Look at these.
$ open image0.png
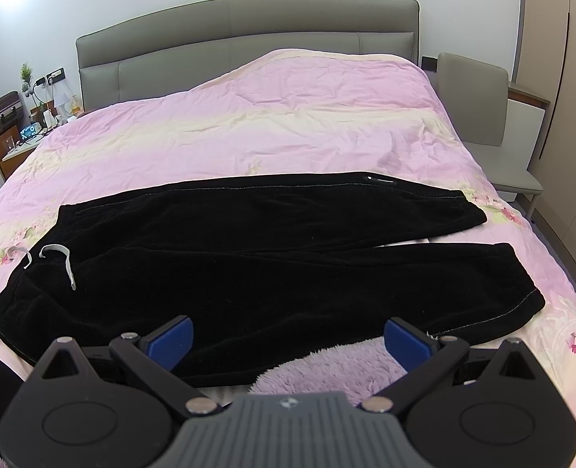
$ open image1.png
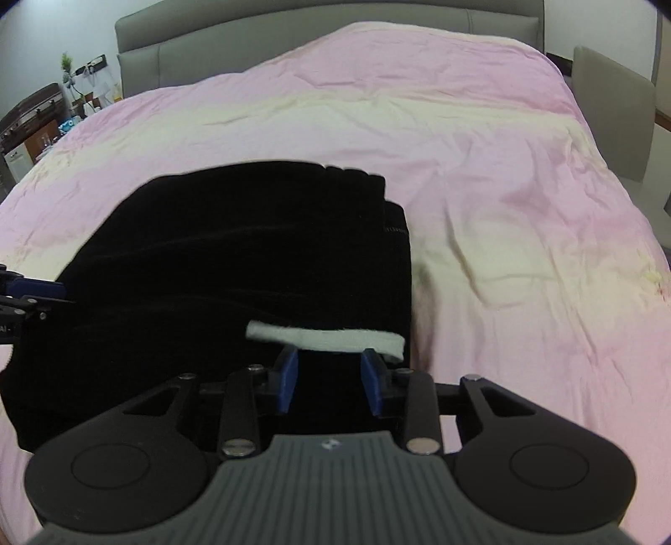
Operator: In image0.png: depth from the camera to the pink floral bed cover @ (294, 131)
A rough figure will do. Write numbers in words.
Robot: eighty-three centimetres
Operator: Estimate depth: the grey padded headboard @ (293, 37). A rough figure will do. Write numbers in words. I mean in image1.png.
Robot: ninety centimetres
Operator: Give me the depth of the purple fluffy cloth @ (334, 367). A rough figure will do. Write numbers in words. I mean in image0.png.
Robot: twenty-three centimetres
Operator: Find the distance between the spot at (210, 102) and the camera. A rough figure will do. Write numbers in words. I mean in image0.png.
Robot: one hundred seven centimetres
